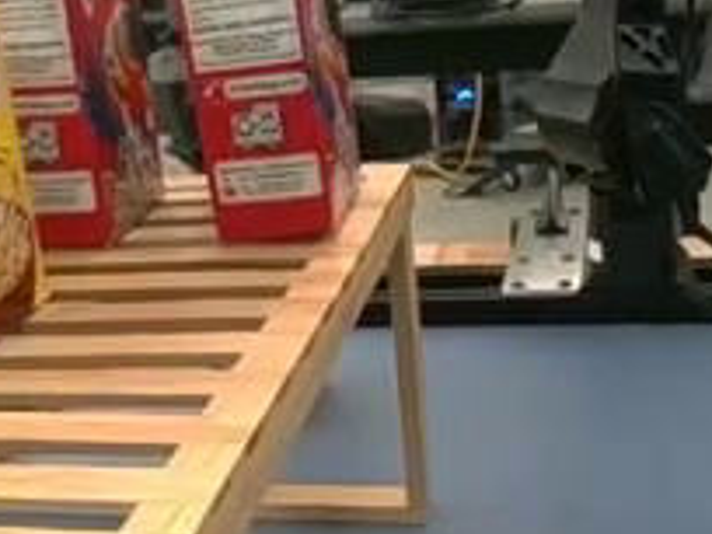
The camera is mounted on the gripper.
Given point <612, 162> and point <479, 68>, return the one closer to the camera. Reply in plain English. The nearer one is point <612, 162>.
Estimate how far from the lens point <521, 253> is. Reply in plain English. It's about 81.5 cm away.
closest to cam between point <654, 445> and point <193, 26>? Reply in plain English. Point <193, 26> is nearer the lens.
What depth would a depth sensor at the camera report for point <186, 242>? Reply in plain English. Approximately 40.9 cm.
Compute the depth of point <682, 333> in camera coordinates. Reply in plain English. The depth is 71.6 cm.
Estimate how far point <479, 68> lies from point <193, 26> in the physical scene. Reply in plain English. roughly 80.0 cm
